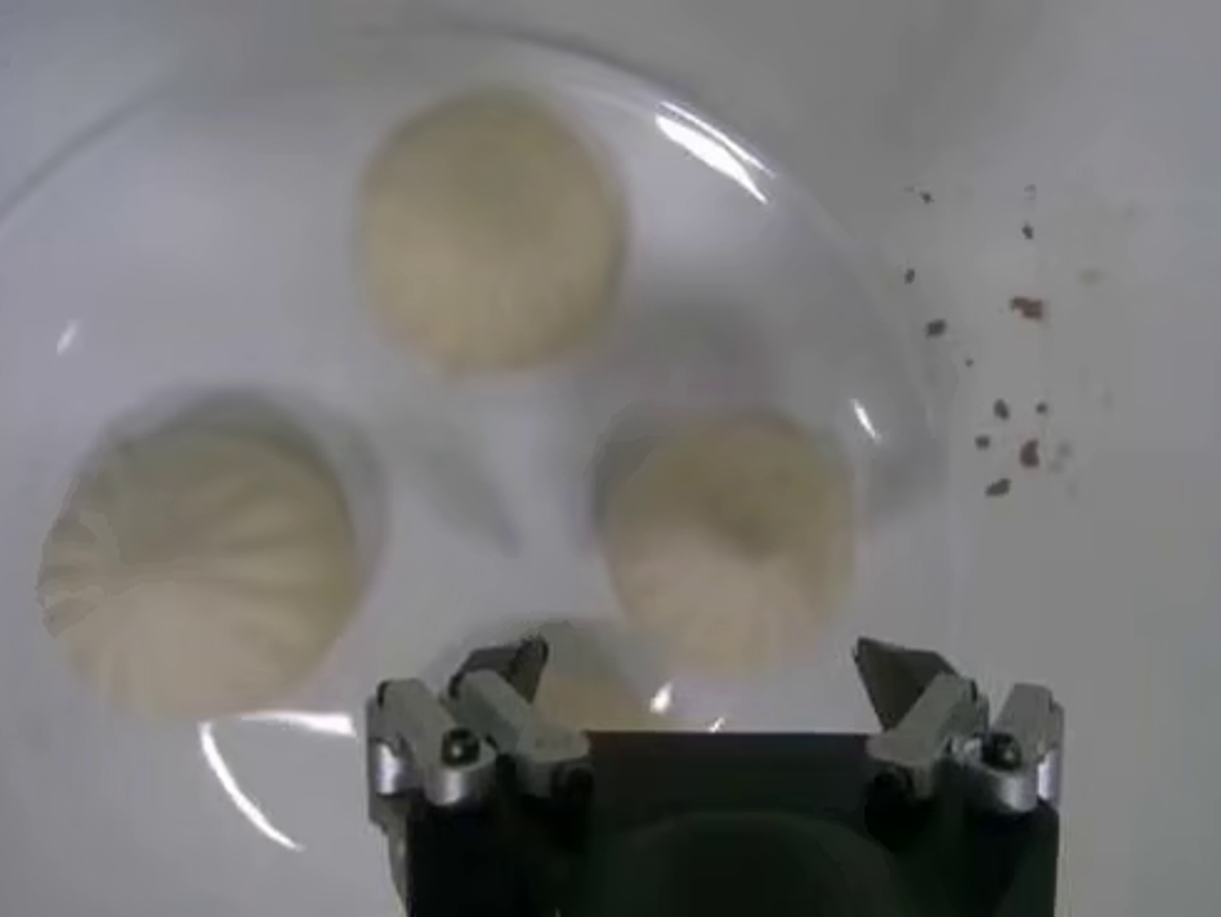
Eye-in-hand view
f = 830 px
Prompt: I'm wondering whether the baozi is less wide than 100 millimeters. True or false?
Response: True

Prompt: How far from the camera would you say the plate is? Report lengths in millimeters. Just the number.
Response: 223

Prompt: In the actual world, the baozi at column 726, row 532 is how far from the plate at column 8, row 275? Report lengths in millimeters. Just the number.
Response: 220

